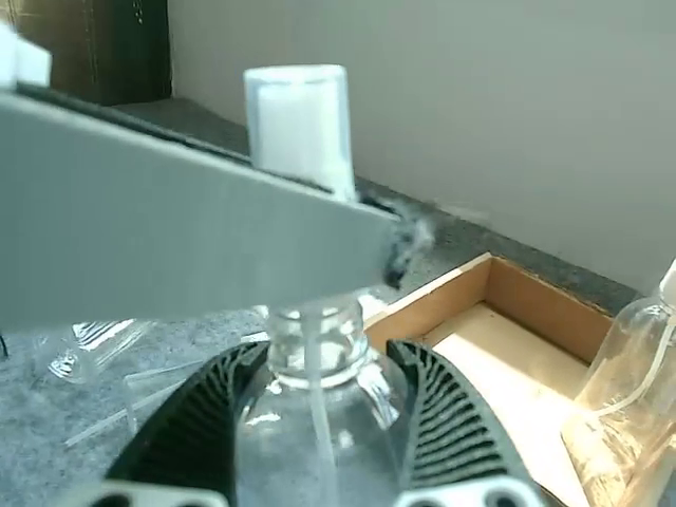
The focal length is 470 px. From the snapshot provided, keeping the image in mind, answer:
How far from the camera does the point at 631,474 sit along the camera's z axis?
254 mm

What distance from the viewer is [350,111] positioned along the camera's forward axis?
21.35 inches

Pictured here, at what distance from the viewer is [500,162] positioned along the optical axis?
0.459 meters

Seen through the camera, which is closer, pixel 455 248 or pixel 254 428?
pixel 254 428

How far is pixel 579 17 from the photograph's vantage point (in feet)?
1.229

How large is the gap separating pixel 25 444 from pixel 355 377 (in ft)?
0.713

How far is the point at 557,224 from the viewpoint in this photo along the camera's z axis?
44.8cm

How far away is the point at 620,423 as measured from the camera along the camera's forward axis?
27.8 centimetres

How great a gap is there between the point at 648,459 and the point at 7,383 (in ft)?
1.116

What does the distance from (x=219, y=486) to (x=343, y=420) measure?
24 millimetres

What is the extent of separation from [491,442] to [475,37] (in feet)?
1.390

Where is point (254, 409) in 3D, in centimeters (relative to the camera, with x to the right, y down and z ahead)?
(-1.9, 3.1, 9.6)

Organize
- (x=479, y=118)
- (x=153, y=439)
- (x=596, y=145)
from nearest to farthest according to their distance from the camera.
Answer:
(x=153, y=439)
(x=596, y=145)
(x=479, y=118)

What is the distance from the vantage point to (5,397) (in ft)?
0.813

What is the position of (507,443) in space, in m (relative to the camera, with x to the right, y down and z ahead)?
(0.027, 0.032, 0.082)

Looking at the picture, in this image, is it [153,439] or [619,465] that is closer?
[153,439]

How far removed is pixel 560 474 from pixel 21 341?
0.312 meters

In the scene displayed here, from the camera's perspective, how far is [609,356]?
27.1 centimetres

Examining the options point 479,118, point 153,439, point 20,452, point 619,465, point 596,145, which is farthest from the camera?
point 479,118

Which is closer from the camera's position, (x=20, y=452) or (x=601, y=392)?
(x=20, y=452)

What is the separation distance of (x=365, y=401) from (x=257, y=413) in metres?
0.022

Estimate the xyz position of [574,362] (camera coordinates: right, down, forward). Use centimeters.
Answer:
(15.3, 7.4, 32.6)

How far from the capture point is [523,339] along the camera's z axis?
0.340m
